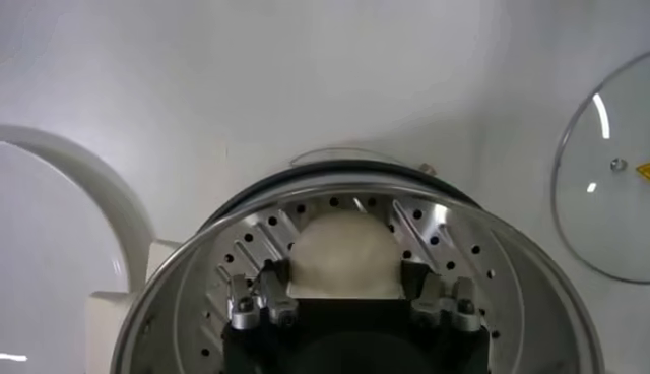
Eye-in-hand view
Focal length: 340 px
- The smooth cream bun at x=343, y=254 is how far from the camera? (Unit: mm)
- Somewhere near 224mm.
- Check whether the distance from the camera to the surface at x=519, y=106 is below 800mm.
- yes
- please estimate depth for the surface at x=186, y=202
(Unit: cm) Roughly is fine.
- I'd say 39cm.
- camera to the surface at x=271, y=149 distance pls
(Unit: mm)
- Depth: 381mm.
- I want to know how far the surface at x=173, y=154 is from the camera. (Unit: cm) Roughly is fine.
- Close to 38cm.
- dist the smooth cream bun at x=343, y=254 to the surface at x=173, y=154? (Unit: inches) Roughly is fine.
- Around 10in.
